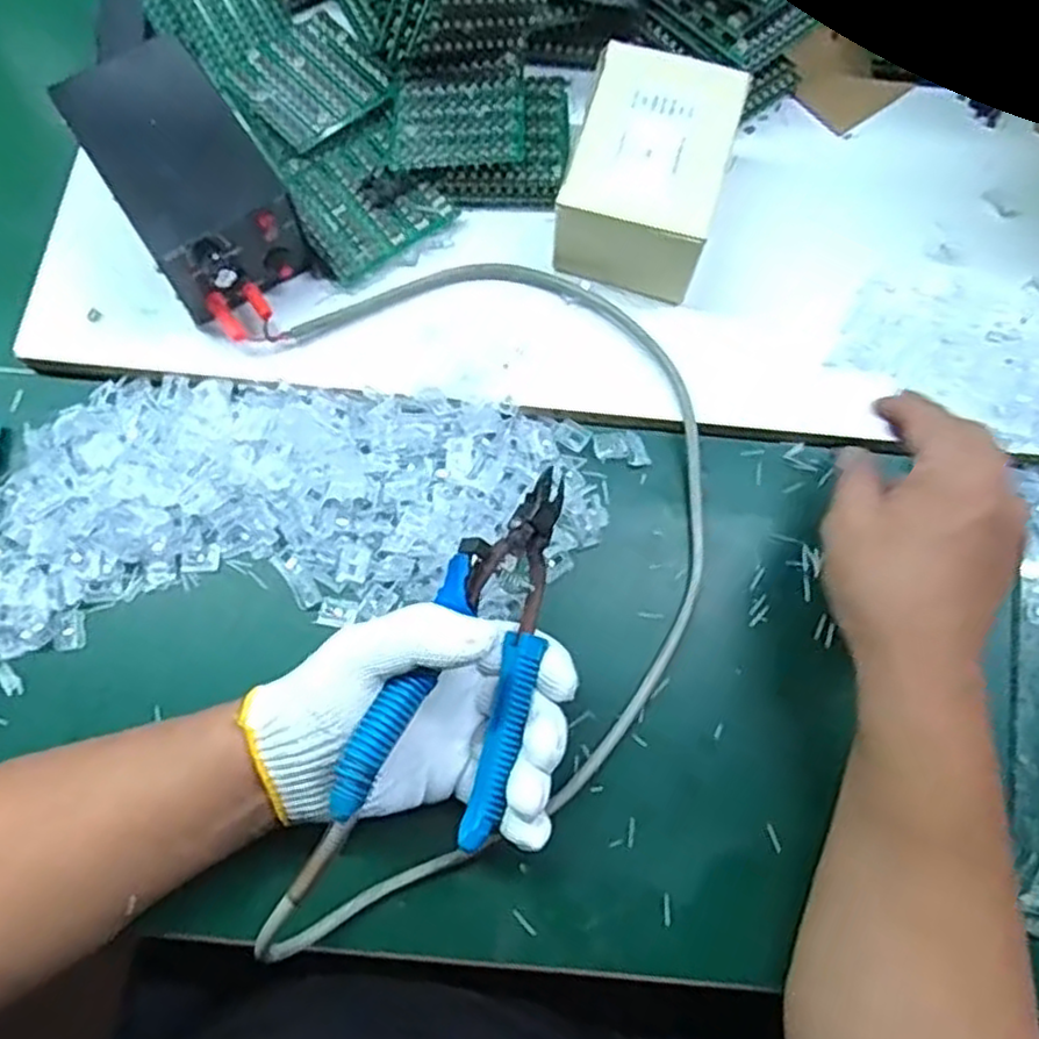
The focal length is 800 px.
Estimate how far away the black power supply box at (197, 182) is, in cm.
46.6
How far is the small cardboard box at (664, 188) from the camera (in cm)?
49.0
